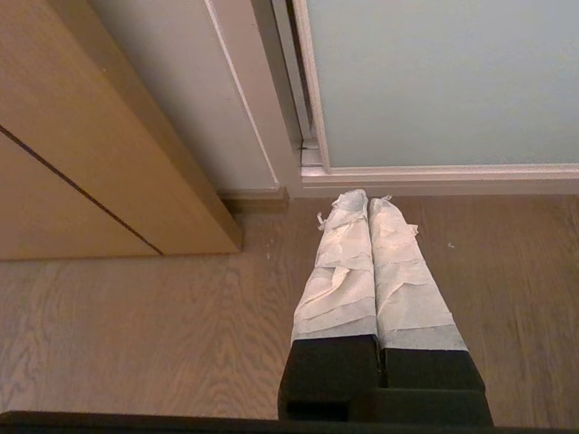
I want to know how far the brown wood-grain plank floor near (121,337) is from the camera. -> ~77.1 cm
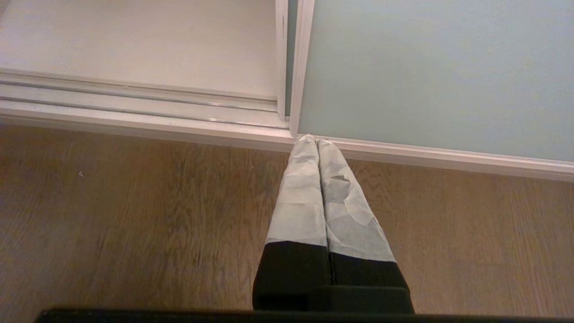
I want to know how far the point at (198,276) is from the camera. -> ~64.7 cm
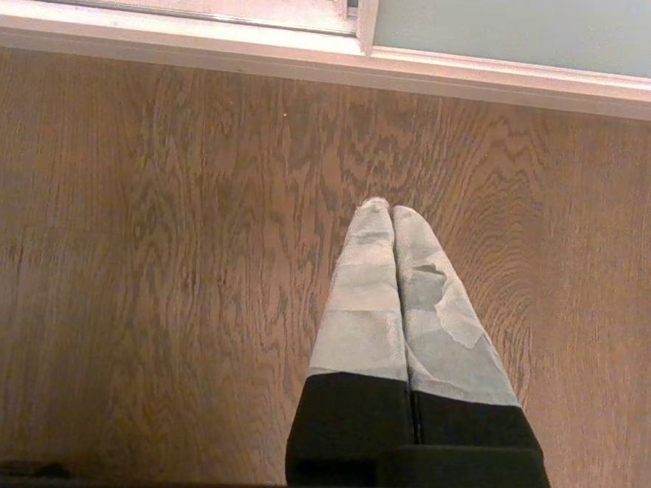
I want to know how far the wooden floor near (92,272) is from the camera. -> ~62.0 cm
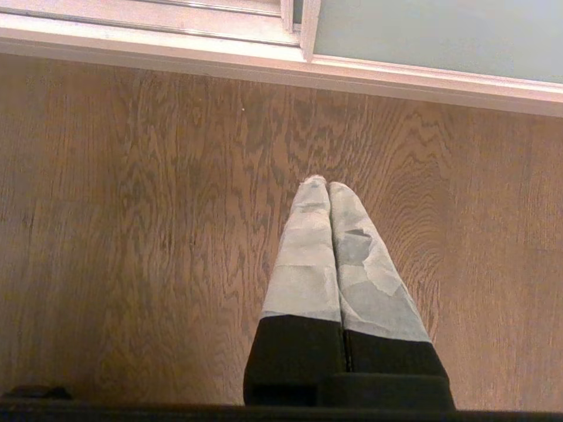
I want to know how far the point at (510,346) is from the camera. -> ~62.4 cm
